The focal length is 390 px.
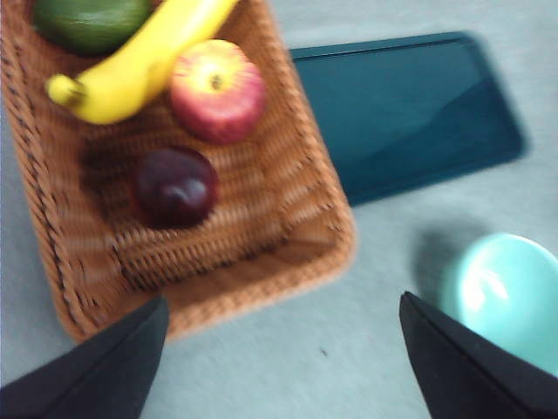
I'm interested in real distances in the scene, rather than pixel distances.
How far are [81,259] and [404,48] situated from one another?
37.3 centimetres

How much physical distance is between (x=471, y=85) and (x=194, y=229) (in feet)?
1.124

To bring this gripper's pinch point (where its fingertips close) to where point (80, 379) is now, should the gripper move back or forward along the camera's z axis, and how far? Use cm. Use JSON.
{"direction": "back", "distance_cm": 4.4}

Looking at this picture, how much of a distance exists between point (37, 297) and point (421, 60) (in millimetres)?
418

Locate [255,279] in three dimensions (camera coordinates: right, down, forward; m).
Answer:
(-0.021, 0.047, 0.268)

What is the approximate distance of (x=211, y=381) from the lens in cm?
29.2

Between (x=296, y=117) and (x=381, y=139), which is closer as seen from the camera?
(x=296, y=117)

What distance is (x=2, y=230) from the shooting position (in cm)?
28.0

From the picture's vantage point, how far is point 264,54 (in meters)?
0.318

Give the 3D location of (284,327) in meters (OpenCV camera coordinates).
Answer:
(-0.001, 0.094, 0.318)

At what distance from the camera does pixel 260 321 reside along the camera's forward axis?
31.3 cm

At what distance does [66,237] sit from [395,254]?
26.4cm

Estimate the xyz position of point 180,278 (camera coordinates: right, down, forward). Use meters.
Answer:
(-0.078, 0.051, 0.294)

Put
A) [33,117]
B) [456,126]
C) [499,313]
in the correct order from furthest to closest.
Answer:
1. [456,126]
2. [499,313]
3. [33,117]

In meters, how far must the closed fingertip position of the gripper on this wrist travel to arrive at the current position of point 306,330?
0.210

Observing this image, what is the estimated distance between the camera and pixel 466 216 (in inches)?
15.63

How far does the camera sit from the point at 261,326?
0.313m

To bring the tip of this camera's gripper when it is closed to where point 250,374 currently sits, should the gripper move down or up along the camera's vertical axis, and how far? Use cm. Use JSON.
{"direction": "down", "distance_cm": 9.5}

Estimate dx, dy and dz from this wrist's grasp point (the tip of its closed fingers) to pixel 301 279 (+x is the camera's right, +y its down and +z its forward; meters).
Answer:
(0.010, 0.017, 0.143)

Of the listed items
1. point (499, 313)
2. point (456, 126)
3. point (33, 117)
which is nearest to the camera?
point (33, 117)

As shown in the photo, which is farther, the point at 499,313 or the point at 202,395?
the point at 499,313

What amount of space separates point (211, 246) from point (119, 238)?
67mm

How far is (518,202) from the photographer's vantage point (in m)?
0.420

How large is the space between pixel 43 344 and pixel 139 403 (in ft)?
0.691

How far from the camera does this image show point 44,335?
0.270m

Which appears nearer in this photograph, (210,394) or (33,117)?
(33,117)

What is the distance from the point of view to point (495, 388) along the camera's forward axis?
75 millimetres
